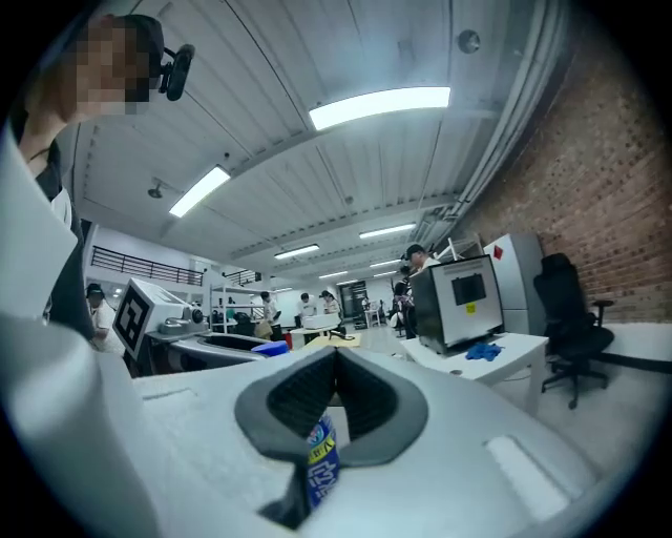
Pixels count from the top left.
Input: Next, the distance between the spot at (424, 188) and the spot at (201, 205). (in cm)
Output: About 386.3 centimetres apart.
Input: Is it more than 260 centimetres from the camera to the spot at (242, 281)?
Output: yes
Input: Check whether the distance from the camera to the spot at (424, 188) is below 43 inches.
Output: no
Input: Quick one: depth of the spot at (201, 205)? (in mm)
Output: The depth is 1996 millimetres.
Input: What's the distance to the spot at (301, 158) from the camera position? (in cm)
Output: That's 172.0 centimetres.
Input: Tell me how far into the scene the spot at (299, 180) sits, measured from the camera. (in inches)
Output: Around 82.0 inches.
